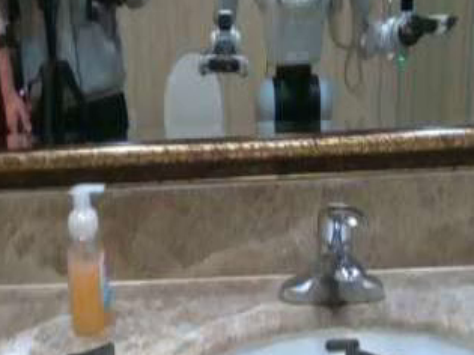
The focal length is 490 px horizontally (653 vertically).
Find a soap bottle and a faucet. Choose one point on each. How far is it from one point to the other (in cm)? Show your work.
Soap bottle: pixel (88, 282), depth ≈ 59.7 cm
Faucet: pixel (339, 282), depth ≈ 61.9 cm
Gap in the image plane ≈ 31.0 cm
Depth gap = 61.9 - 59.7 = 2.2 cm
Distance = sqrt(gap in the image plane^2 + depth gap^2) = sqrt(31.0^2 + 2.2^2) = 31.1 cm
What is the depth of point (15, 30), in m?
1.530
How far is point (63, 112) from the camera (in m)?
1.557
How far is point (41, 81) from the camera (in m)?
1.541
